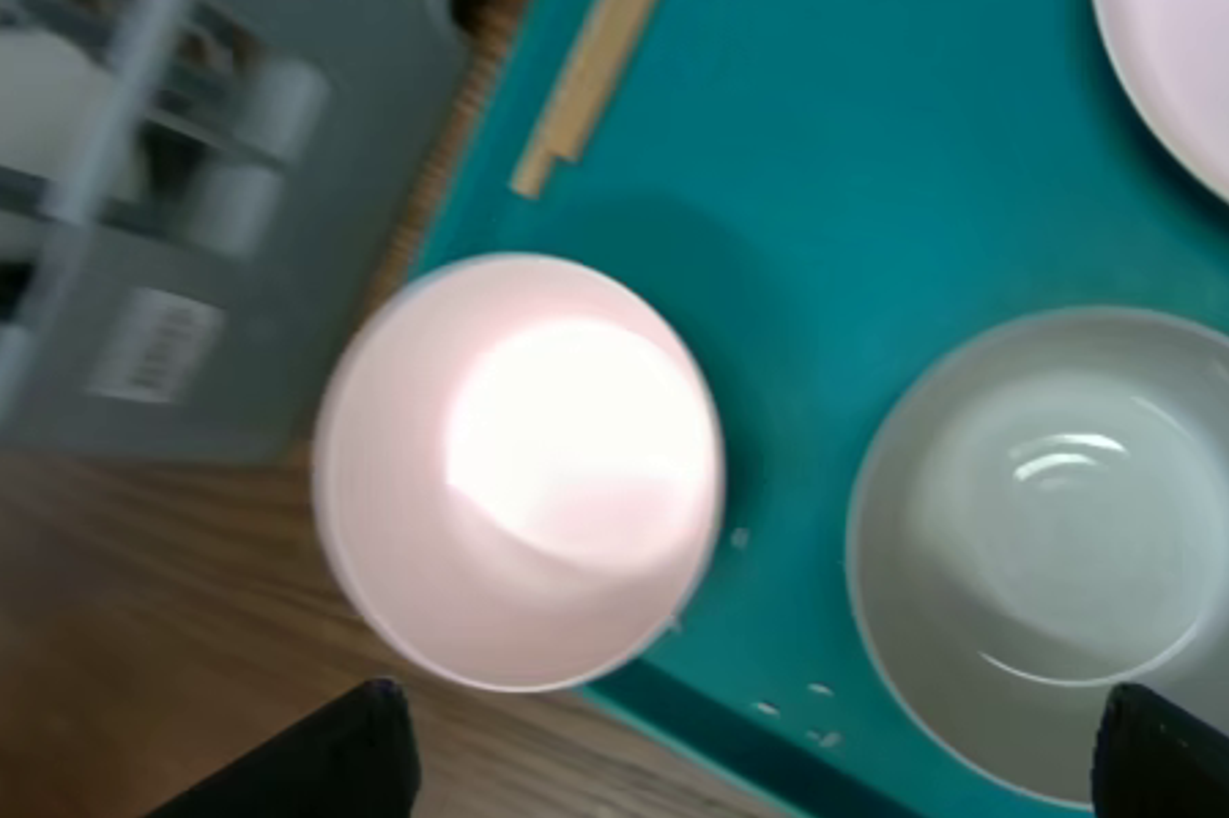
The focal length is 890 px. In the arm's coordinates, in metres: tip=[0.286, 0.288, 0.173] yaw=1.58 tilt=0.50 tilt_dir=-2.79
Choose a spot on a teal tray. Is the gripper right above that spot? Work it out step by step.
Teal tray: at (877, 176)
Where the gripper would land: (847, 564)
Error right in the picture ~ 0.005 m
Error up in the picture ~ 0.114 m
Picture right, in the arm's axes = (cos(yaw), sin(yaw)) = (cos(1.58), sin(1.58)) = (-0.009, 1.000)
Picture up, in the arm's axes = (-sin(yaw), cos(yaw)) = (-1.000, -0.009)
Move = error right * picture right + error up * picture up = 0.005 * (-0.009, 1.000) + 0.114 * (-1.000, -0.009) = (-0.114, 0.004) m
Goal = tip + move = (0.286, 0.288) + (-0.114, 0.004) = (0.172, 0.292) m
Length of the move = sqrt((-0.114)**2 + 0.004**2) = 0.114 m
Lined up (within 0.02 m)? 0.114 >= 0.02, so no
